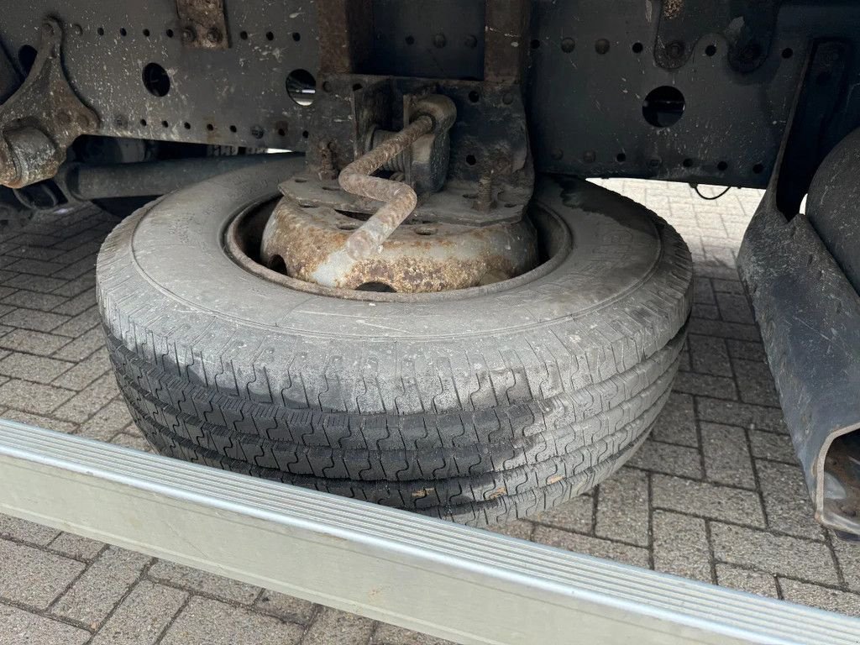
Guess the length of the paving brick at pixel (773, 553).
Answer: 0.19 meters
Report the depth value at the paving brick at pixel (773, 553).
Answer: 1.33 meters
